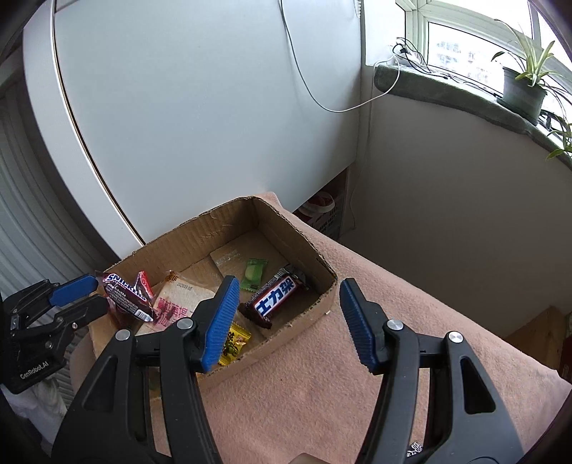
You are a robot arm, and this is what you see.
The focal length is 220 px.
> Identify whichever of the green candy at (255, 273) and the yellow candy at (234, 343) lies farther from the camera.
The green candy.
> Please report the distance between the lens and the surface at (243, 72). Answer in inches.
10.1 inches.
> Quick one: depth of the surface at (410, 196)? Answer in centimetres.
59.3 centimetres.
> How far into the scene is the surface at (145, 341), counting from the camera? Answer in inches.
2.6 inches.
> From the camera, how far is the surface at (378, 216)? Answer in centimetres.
73.2 centimetres.
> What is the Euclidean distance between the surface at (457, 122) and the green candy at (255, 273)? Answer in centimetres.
55.3 centimetres.
